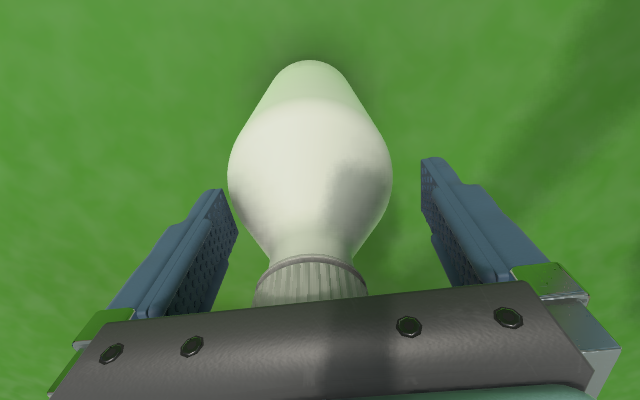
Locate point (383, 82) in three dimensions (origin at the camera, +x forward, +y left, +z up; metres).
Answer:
(0.311, -0.064, 0.119)

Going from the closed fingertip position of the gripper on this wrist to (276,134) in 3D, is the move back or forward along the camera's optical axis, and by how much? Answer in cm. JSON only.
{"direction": "back", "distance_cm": 1.9}

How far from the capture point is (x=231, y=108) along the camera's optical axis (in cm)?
32.6

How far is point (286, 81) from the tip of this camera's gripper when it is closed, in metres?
0.096

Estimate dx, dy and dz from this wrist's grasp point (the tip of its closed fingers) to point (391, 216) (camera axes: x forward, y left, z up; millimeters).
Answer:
(238, -89, -22)

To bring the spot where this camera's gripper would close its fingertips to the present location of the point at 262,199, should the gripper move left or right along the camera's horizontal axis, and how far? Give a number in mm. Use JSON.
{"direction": "left", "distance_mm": 24}

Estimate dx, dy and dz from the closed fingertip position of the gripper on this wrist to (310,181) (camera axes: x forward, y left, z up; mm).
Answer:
(-35, 5, 6)

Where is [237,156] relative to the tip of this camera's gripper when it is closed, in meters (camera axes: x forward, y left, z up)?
(-0.008, 0.040, 0.020)

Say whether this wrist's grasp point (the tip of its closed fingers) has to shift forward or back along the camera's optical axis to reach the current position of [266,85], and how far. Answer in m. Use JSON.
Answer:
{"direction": "forward", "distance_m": 0.161}

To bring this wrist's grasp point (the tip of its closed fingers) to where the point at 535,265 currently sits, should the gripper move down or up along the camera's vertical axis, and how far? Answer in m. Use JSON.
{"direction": "down", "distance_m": 0.017}

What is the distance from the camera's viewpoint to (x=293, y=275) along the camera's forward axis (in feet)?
0.273

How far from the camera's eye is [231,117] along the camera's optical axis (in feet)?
1.086

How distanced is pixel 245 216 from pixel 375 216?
0.059 meters

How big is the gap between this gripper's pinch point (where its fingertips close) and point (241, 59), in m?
0.217

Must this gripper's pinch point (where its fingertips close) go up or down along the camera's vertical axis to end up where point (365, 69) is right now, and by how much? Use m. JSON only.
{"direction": "up", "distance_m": 0.129}

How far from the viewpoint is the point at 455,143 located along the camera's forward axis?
34.2 cm

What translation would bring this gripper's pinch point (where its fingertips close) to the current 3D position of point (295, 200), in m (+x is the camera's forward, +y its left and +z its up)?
(-0.039, 0.011, -0.001)

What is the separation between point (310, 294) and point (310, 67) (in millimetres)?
213

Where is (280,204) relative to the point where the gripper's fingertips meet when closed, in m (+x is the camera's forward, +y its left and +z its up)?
(-0.037, 0.016, -0.002)

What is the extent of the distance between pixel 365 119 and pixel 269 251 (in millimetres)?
80
